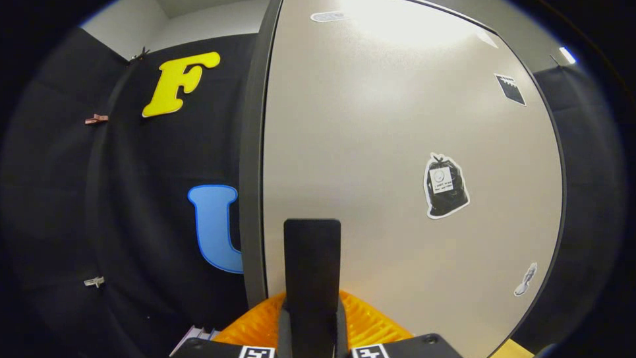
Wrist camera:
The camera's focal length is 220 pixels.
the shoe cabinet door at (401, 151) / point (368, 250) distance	9.3 cm
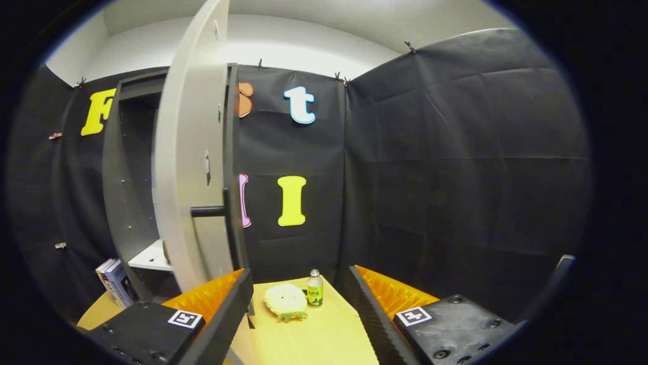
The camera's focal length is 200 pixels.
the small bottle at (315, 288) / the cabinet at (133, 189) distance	78.3 cm
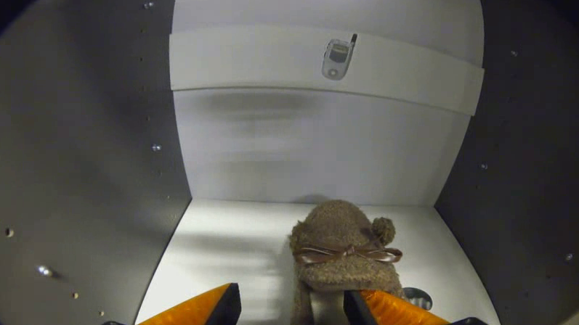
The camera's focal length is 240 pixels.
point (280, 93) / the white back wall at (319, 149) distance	7.8 cm
